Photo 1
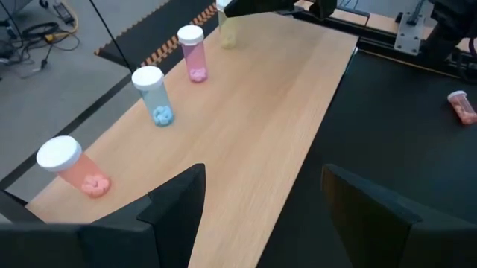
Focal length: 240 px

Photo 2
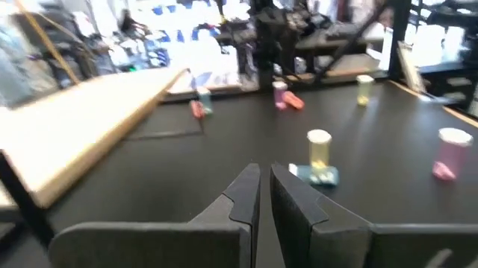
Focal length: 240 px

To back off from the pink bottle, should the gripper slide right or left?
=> Left.
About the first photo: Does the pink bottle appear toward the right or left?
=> Left.
